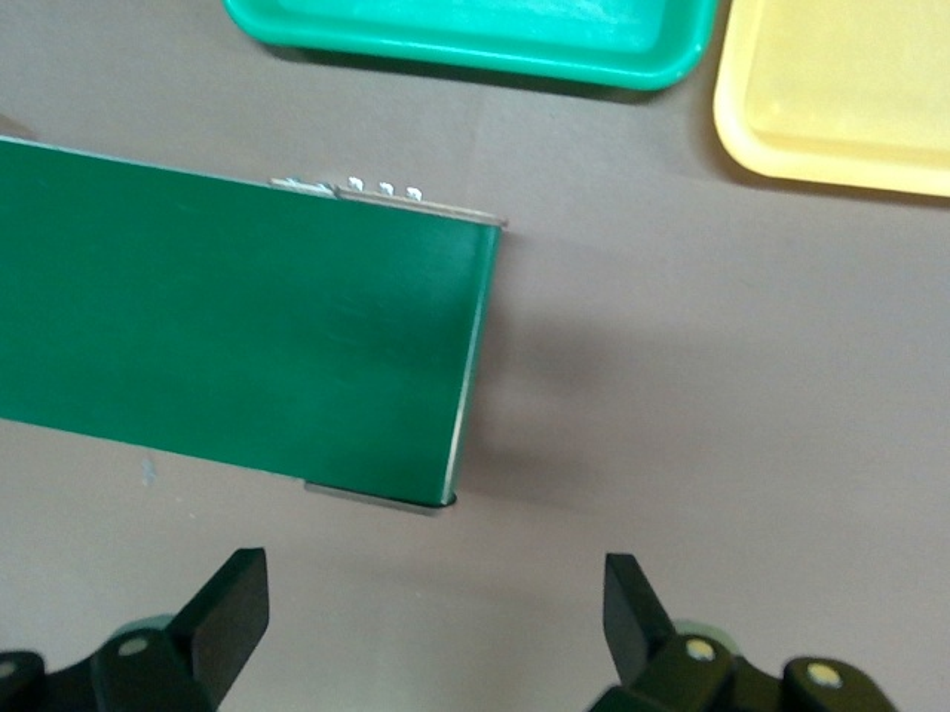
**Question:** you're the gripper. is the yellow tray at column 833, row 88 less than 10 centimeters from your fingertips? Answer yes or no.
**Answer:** no

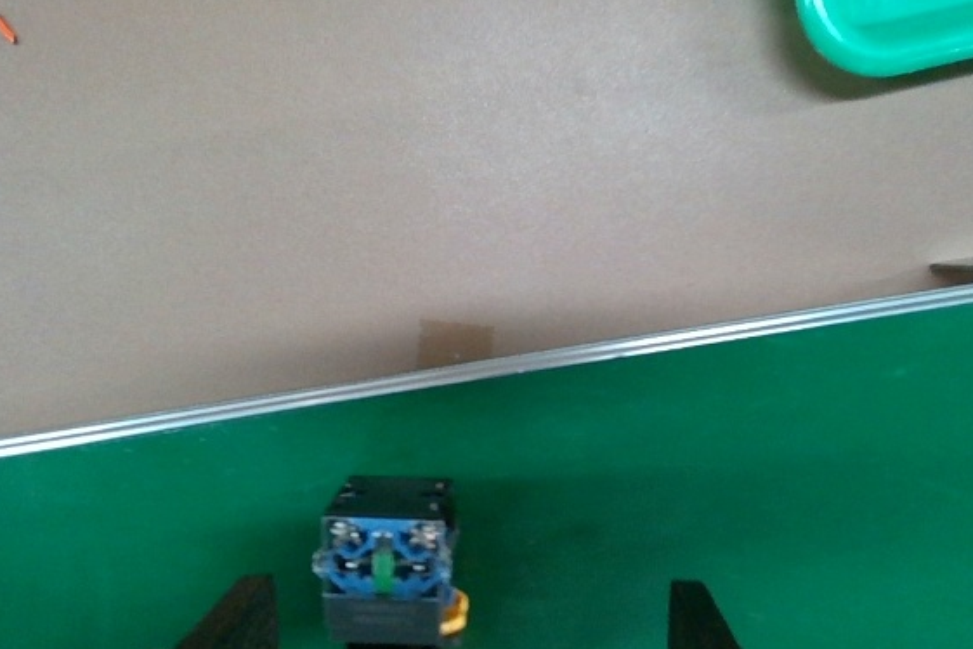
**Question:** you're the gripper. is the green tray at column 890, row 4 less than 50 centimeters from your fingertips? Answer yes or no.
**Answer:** yes

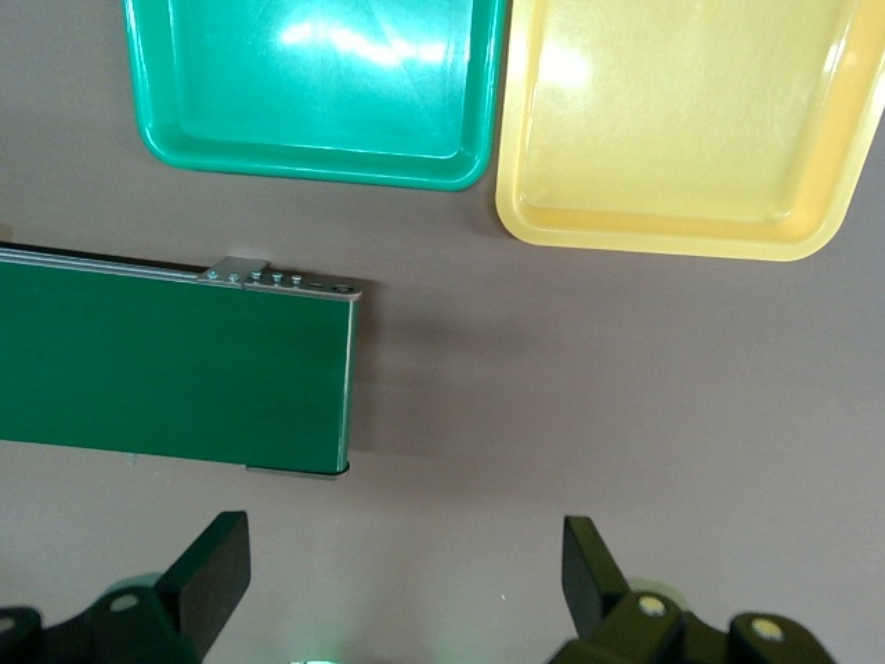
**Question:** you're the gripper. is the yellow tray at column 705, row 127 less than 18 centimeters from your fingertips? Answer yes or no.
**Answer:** no

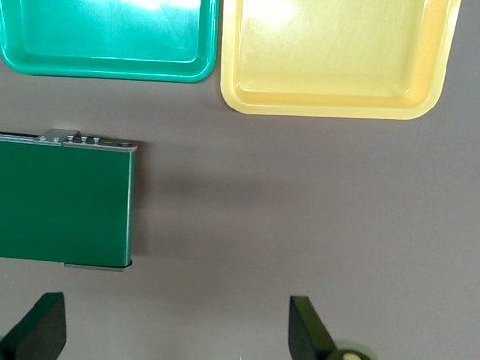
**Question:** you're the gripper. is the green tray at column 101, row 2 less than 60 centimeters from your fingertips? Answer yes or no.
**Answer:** yes

